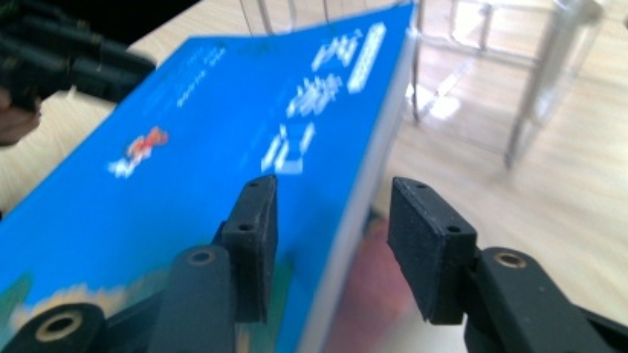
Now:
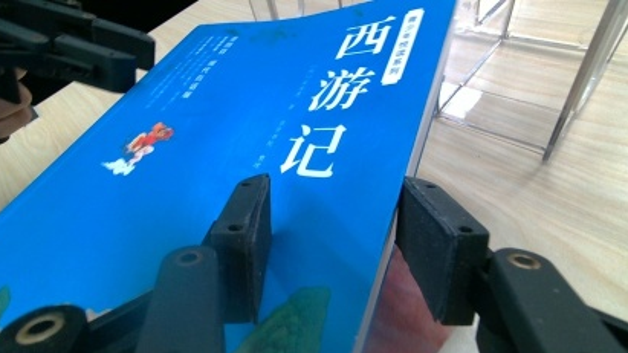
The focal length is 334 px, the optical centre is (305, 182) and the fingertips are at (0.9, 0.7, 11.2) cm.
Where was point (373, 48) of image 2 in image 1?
[342, 57]
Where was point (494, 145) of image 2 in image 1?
[463, 151]
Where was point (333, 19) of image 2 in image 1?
[311, 35]
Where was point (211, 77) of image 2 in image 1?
[202, 86]
